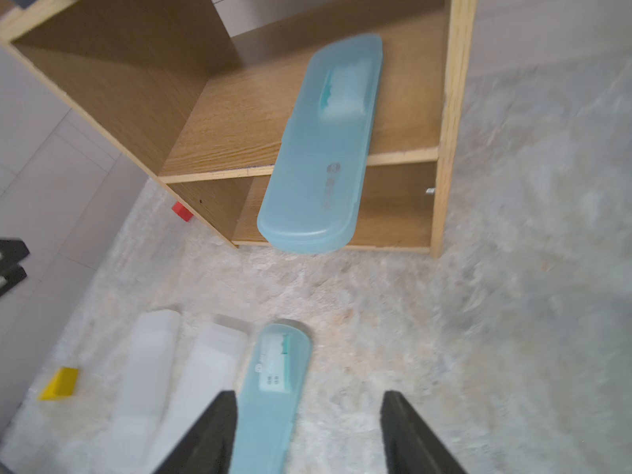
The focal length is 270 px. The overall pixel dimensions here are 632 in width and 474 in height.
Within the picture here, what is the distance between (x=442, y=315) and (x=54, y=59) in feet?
1.479

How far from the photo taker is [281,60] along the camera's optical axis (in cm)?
35.2

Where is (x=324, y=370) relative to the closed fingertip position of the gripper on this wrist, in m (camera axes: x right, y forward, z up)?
(0.012, 0.233, -0.101)

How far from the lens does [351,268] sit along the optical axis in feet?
1.233

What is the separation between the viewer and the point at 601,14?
1.201ft

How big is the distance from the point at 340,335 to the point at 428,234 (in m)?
0.163

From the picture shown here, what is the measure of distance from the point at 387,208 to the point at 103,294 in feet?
1.919

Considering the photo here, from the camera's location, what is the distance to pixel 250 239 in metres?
0.435

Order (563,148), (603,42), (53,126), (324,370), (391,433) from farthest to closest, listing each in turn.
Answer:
(53,126) > (603,42) > (563,148) > (324,370) > (391,433)

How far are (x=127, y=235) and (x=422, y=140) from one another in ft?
2.146

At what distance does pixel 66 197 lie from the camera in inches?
23.79

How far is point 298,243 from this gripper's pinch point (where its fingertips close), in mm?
110

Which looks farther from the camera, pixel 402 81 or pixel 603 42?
pixel 603 42

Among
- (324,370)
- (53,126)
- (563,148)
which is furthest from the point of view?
(53,126)

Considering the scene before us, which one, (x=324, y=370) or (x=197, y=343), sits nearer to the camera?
(x=324, y=370)

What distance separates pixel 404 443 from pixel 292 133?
22.5 cm

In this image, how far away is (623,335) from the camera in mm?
252

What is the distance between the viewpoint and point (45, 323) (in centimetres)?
56.1

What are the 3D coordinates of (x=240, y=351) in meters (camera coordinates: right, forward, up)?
(-0.109, 0.375, -0.154)

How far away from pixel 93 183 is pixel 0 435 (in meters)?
0.518

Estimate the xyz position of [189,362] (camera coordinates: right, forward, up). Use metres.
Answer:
(-0.191, 0.391, -0.178)

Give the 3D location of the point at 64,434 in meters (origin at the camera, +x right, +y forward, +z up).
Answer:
(-0.409, 0.409, -0.300)

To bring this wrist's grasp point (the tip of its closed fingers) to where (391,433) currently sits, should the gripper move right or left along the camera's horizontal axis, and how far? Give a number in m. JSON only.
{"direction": "right", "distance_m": 0.025}

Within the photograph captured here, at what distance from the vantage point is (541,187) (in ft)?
1.115

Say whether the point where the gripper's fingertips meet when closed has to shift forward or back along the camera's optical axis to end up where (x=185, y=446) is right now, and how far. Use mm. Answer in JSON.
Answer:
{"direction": "back", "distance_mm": 30}

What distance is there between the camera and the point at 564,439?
0.232 metres
